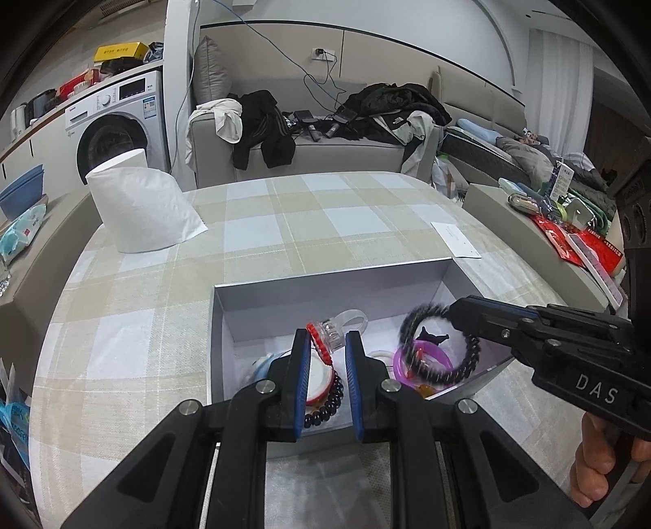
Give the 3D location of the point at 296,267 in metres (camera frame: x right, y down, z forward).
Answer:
(-0.030, -0.011, 0.260)

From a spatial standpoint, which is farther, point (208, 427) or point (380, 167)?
point (380, 167)

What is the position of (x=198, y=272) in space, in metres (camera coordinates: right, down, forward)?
(-0.136, -0.006, 0.244)

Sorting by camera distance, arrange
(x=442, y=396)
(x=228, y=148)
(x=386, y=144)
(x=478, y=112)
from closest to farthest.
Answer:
(x=442, y=396)
(x=228, y=148)
(x=386, y=144)
(x=478, y=112)

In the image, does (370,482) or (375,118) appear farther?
(375,118)

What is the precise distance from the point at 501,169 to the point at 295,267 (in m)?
1.81

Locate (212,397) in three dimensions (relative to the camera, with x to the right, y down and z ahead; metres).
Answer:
(-0.052, 0.055, 0.097)

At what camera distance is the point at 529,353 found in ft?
0.25

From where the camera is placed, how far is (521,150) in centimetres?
120.5

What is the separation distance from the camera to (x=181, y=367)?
0.16 meters

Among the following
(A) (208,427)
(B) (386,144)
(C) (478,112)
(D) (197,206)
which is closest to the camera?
(A) (208,427)

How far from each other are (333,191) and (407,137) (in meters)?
1.08

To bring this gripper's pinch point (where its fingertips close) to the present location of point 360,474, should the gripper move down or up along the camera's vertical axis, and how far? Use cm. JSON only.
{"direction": "down", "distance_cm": 8.8}

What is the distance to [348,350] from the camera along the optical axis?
105mm

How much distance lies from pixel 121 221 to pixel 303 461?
32.2cm

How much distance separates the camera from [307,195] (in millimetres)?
393

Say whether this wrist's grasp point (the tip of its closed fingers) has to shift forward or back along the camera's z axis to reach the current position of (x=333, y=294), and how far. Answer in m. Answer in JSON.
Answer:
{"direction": "forward", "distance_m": 0.045}

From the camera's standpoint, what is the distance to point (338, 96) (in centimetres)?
132.9

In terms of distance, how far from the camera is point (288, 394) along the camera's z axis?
3.01 inches

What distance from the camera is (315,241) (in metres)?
0.30

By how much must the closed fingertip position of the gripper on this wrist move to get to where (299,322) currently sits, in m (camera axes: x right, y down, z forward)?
(-0.019, -0.001, 0.056)

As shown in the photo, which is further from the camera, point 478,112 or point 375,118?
point 478,112

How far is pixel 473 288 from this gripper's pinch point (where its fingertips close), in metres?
0.12

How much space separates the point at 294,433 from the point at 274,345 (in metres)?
0.12

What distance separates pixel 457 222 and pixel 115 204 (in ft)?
1.66

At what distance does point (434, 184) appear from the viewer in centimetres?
145.5

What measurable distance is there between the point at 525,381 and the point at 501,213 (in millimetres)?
314
